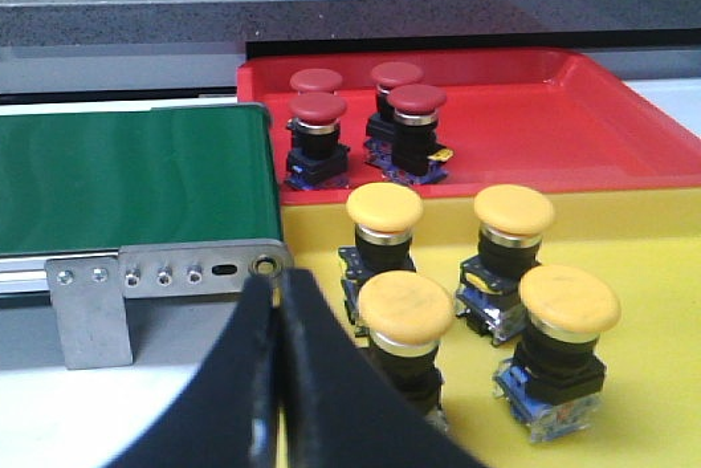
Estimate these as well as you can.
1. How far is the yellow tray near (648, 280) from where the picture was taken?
The photo places the yellow tray near (648, 280) at a depth of 38.1cm.
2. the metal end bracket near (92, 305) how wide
For the metal end bracket near (92, 305), the width is 3.3cm.
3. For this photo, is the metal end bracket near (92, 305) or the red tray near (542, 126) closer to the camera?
In the comparison between the metal end bracket near (92, 305) and the red tray near (542, 126), the closer to the camera is the metal end bracket.
